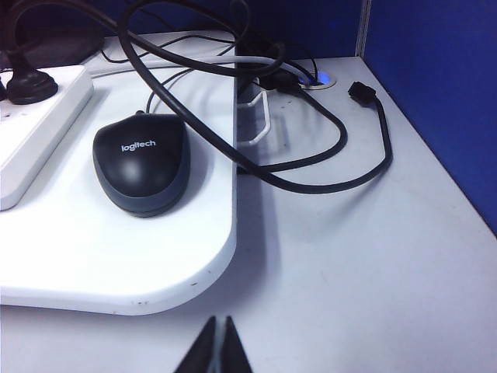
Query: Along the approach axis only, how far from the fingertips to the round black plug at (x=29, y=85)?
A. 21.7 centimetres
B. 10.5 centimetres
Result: A
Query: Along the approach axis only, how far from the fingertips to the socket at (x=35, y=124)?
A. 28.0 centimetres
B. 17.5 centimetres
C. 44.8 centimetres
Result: B
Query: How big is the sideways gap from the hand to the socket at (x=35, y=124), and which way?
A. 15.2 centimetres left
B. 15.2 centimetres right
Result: A
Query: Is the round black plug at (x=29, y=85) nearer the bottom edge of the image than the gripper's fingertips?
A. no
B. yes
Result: A
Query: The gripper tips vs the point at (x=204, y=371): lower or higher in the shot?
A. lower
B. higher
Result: B
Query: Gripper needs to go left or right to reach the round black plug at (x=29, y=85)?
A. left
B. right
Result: A
